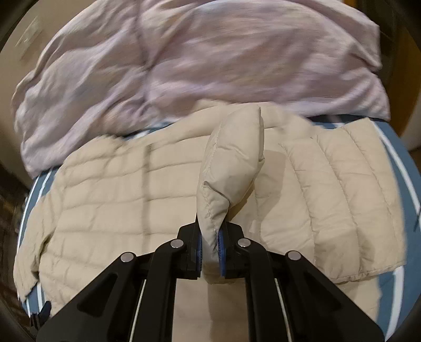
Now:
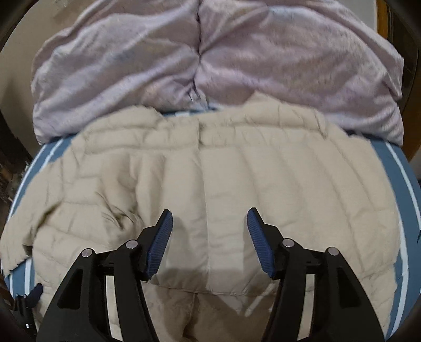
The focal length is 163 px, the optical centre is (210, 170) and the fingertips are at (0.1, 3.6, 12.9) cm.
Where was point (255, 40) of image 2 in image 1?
[192, 45]
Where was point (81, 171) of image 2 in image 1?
[64, 203]
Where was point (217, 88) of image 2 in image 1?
[166, 103]
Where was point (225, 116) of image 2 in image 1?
[172, 132]
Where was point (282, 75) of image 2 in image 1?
[227, 75]
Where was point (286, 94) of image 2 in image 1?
[234, 94]
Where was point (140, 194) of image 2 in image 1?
[103, 219]
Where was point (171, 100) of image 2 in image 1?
[128, 124]
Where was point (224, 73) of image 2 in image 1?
[170, 86]
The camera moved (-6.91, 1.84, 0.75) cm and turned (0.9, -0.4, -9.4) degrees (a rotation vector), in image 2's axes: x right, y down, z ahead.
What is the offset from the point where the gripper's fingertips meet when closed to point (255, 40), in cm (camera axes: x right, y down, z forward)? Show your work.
In image 1: (192, 45)
Lens distortion: too large to triangulate
Depth by eye ≈ 19.3 cm
Right of the camera ≈ 7.4 cm
Down from the camera ≈ -21.1 cm
Offset = (right, down, depth) - fingertips = (7.4, -21.1, 19.3) - (0.1, 3.6, 12.9) = (7.3, -24.7, 6.4) cm
Between the fingers? no
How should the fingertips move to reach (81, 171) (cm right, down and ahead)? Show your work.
In image 1: (64, 203)
Lens distortion: too large to triangulate
Depth by eye ≈ 19.6 cm
Right of the camera ≈ -20.2 cm
Down from the camera ≈ 0.2 cm
Offset = (right, down, depth) - fingertips = (-20.2, 0.2, 19.6) - (0.1, 3.6, 12.9) = (-20.3, -3.4, 6.7) cm
Between the fingers? no
